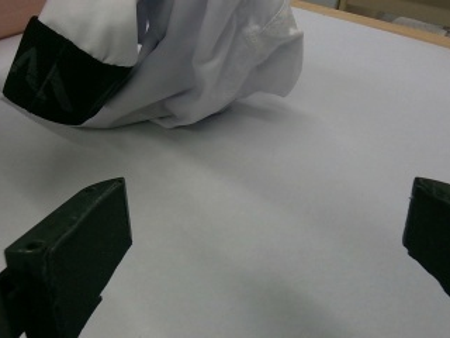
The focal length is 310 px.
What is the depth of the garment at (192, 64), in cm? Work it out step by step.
Physical span ~ 16.9 cm
Endpoints: (13, 64), (301, 64)
Apparent span = 301 - 13 = 288 px
Distance = focal length * physical span / apparent span = 310 * 16.9 / 288 = 18.2 cm
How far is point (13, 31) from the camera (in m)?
0.33
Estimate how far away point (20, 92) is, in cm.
15.7
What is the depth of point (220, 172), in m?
0.20
